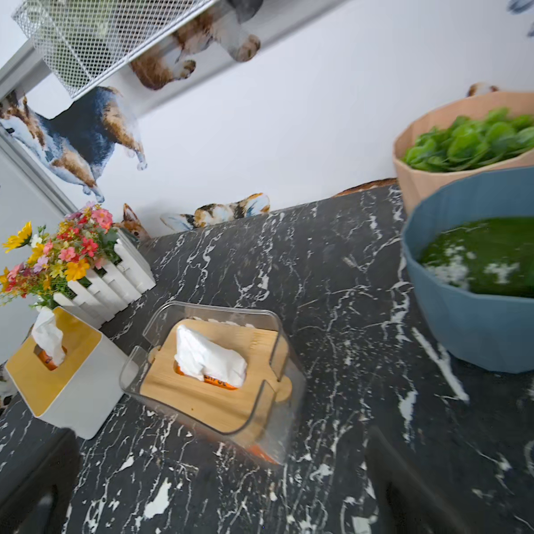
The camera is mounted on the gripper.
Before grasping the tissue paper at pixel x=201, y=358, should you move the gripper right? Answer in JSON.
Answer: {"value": false}
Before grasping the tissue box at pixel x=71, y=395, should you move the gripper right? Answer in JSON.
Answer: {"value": false}
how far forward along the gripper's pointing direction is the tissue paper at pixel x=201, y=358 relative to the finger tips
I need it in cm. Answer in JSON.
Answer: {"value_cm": 17.1}
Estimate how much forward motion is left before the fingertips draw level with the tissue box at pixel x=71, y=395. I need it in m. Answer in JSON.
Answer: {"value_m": 0.239}
